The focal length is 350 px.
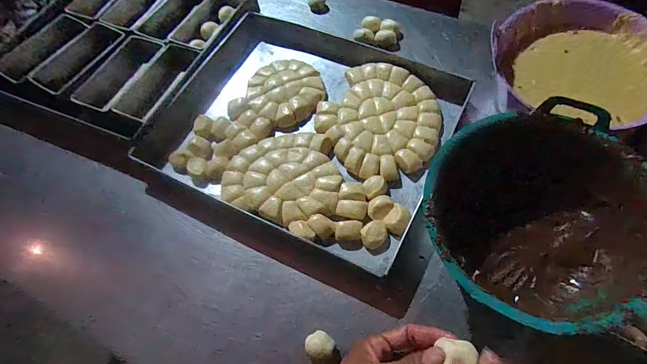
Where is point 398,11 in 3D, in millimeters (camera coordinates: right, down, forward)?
(181, -401, 847)

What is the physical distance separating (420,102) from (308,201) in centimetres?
29.2

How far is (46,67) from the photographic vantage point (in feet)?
2.730

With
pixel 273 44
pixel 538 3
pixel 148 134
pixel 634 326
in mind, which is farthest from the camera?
pixel 273 44

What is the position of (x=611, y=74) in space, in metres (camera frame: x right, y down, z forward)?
(0.485, -0.181, 0.566)

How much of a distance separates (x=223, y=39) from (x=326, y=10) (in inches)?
10.03

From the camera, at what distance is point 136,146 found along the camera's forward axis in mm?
697

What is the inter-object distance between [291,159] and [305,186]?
2.61 inches

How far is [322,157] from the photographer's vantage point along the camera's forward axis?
2.140ft

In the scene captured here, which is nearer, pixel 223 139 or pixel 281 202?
pixel 281 202

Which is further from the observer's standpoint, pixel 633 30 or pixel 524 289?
pixel 633 30

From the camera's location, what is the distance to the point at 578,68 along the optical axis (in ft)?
1.910

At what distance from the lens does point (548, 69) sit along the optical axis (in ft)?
1.940

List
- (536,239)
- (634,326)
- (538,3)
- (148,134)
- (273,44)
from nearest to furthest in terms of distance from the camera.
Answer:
(634,326) → (536,239) → (538,3) → (148,134) → (273,44)

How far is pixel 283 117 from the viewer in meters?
0.710

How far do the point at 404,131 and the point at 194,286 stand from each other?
448 mm

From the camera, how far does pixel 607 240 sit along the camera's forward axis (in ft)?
1.568

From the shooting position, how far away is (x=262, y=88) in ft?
2.421

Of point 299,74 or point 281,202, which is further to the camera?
point 299,74

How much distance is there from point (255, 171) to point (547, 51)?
0.566 m

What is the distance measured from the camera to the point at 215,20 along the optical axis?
877 mm

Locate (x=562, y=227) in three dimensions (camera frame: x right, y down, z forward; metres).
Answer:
(0.367, 0.070, 0.513)

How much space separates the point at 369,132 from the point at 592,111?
0.344m
